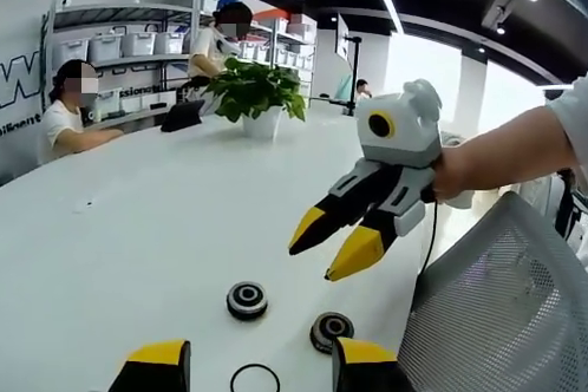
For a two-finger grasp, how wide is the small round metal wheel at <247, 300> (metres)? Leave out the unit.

0.042

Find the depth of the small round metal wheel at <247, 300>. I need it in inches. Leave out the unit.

9.8

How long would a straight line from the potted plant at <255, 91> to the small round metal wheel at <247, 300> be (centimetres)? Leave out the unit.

72.0

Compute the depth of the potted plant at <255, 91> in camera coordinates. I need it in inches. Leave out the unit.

29.0

